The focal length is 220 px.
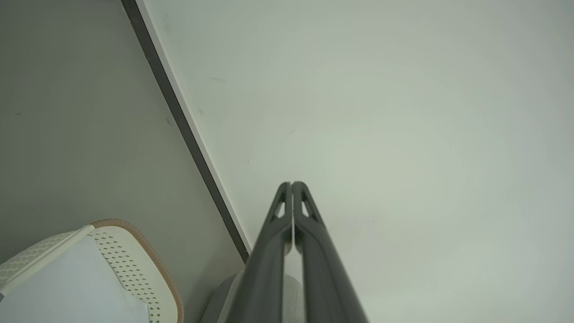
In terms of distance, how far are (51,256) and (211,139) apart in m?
0.528

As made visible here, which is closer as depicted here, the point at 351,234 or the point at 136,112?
the point at 136,112

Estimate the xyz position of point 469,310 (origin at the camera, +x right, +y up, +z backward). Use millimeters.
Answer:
(842, -645, -963)

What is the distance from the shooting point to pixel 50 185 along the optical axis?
1.222 feet

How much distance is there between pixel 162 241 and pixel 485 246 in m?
1.115

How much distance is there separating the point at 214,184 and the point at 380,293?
0.881m

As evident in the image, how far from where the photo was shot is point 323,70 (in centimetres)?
59.5

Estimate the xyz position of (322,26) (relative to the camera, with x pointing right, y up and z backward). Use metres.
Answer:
(0.089, 0.369, -0.548)

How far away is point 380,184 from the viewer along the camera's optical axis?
732mm

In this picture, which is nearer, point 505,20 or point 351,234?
point 505,20

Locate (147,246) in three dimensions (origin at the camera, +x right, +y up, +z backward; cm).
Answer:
(-25.0, -13.4, -38.5)

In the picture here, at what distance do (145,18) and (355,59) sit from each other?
58.3 cm

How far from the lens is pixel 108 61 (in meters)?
0.515

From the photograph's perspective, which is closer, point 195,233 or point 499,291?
point 195,233

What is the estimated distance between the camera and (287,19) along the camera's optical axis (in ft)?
1.805

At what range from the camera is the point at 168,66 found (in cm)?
63.0

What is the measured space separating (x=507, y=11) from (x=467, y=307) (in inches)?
45.51

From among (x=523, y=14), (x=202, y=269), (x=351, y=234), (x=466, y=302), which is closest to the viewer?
(x=523, y=14)

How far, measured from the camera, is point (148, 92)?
62.5cm

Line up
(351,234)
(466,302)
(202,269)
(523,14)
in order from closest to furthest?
(523,14)
(202,269)
(351,234)
(466,302)

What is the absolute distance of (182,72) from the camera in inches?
25.34

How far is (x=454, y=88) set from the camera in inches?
22.57

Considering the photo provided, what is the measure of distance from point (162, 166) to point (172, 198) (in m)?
0.102
